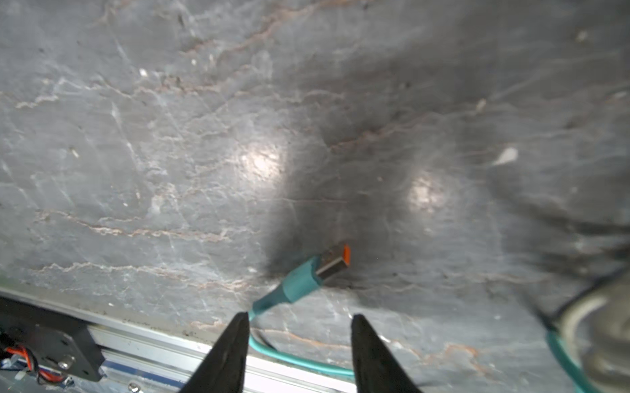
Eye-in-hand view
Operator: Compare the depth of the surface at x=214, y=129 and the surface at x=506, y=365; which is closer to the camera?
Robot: surface at x=214, y=129
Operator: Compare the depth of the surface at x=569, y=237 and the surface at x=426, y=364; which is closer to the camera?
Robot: surface at x=569, y=237
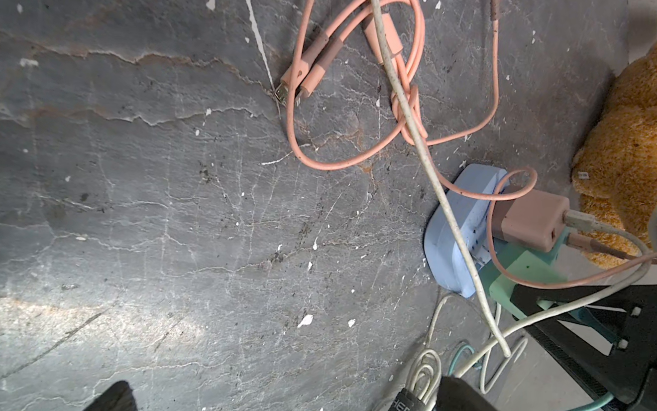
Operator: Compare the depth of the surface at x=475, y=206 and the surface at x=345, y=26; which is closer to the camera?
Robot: surface at x=345, y=26
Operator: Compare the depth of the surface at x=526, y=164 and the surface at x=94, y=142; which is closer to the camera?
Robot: surface at x=94, y=142
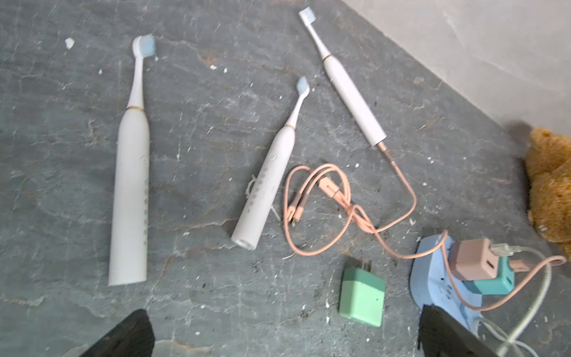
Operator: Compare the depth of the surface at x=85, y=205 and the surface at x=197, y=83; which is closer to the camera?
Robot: surface at x=85, y=205
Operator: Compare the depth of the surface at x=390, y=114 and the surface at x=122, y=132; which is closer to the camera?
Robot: surface at x=122, y=132
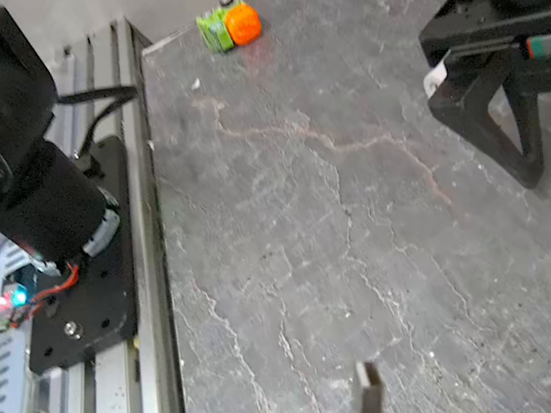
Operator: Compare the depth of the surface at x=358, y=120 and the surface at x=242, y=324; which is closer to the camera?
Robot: surface at x=242, y=324
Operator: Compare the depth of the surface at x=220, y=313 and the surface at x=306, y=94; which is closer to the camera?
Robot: surface at x=220, y=313
